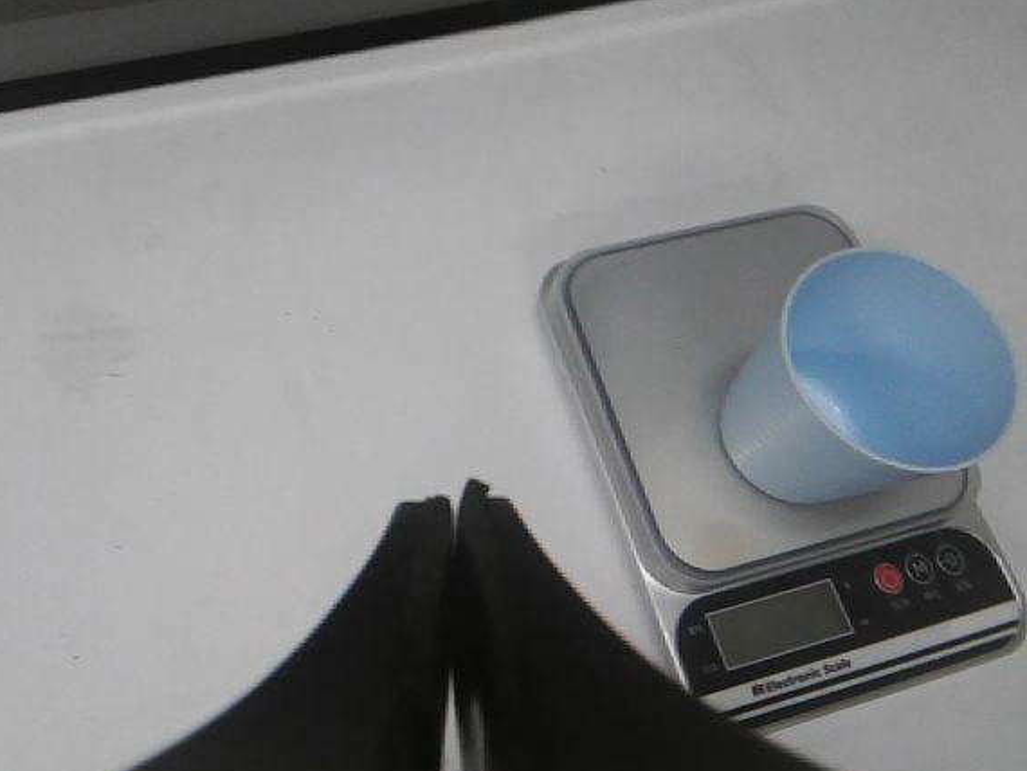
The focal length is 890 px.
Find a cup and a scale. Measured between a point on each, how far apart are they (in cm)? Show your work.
Cup: pixel (863, 375), depth ≈ 32.3 cm
Scale: pixel (665, 341), depth ≈ 35.3 cm
Difference across the image ≈ 6.5 cm
Depth difference = 35.3 − 32.3 = 3.0 cm
Total distance = √(difference across the image² + depth difference²) = √(6.5² + 3.0²) = 7.2 cm
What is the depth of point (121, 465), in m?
0.348
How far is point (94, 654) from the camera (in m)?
0.320
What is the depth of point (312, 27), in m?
0.424
